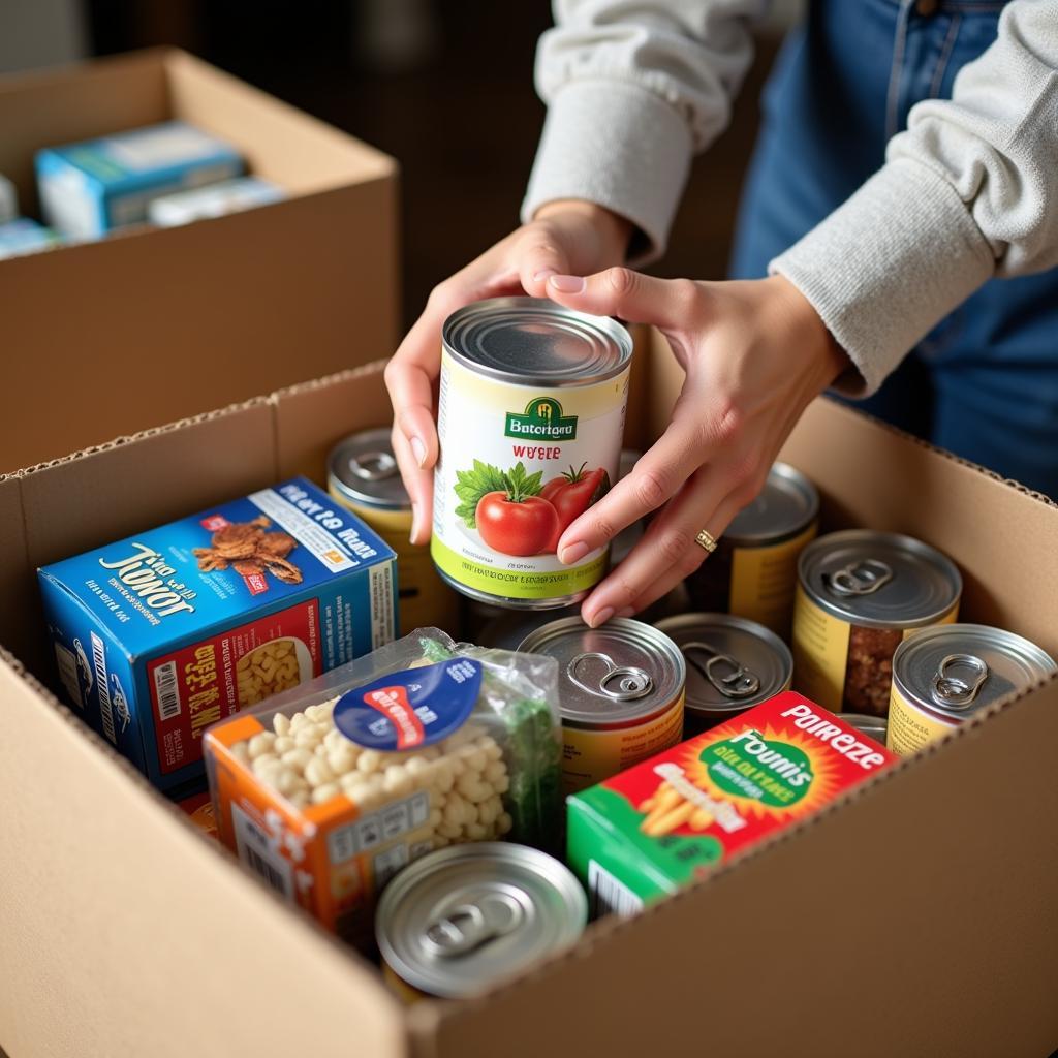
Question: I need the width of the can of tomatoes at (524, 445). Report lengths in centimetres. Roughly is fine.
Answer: 7 centimetres wide.

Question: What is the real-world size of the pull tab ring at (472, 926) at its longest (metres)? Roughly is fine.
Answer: 0.04 metres, roughly.

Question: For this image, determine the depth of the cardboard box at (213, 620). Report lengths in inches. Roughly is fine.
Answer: I'd estimate 32 inches.

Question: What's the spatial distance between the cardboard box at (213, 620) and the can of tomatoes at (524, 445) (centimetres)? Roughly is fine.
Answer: Roughly 14 centimetres in a straight line.

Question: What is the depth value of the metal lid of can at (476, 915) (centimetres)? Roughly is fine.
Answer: Estimated at 72 centimetres.

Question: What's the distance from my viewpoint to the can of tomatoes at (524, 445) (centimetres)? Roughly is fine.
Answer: Looks like 79 centimetres.

